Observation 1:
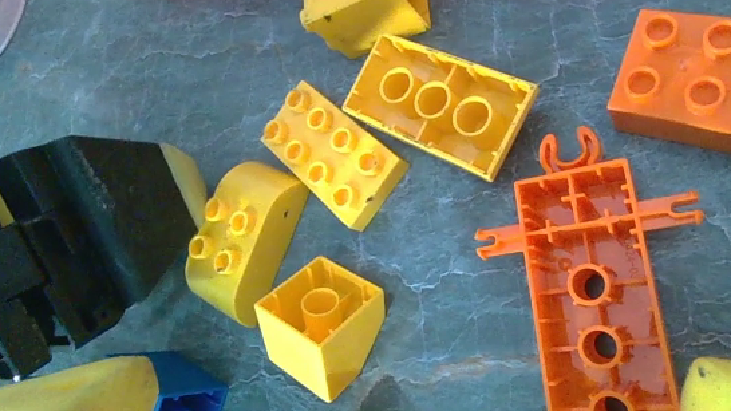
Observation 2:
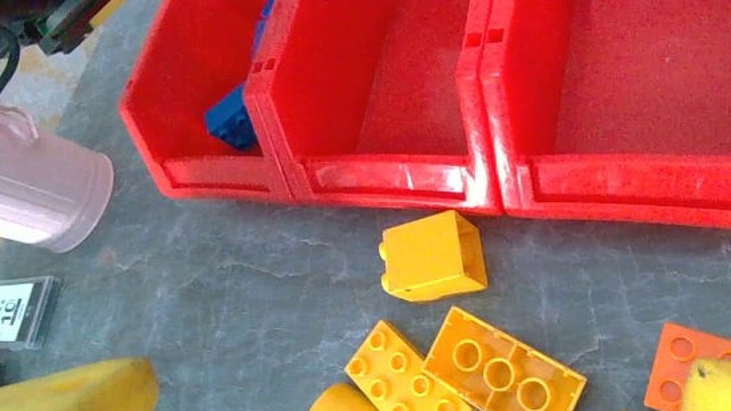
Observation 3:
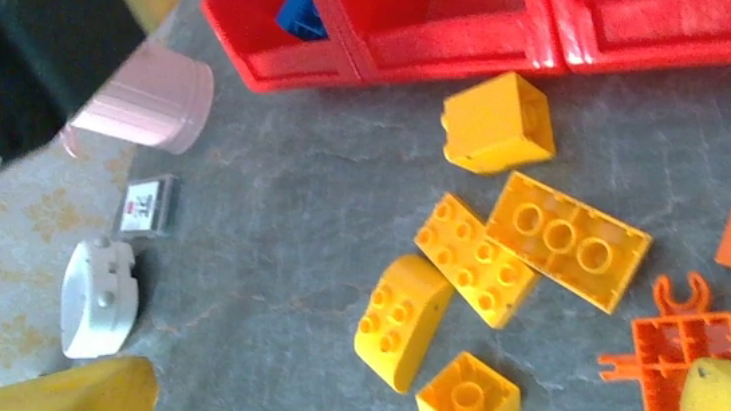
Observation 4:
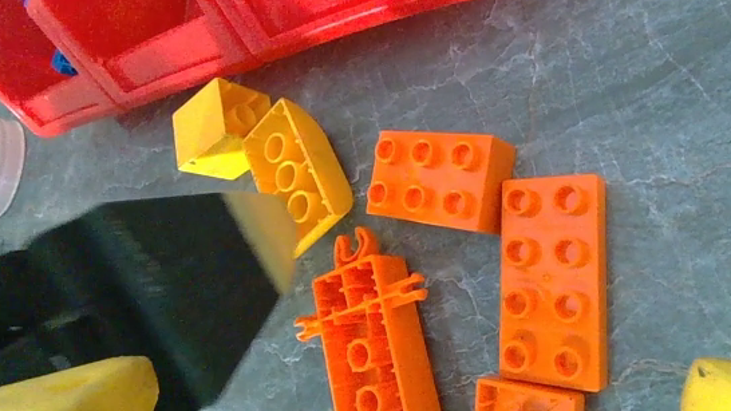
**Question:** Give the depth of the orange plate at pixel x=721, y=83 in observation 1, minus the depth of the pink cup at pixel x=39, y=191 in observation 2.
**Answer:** -10.0 inches.

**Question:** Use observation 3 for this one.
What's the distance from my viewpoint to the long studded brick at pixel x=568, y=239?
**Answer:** 8.3 inches.

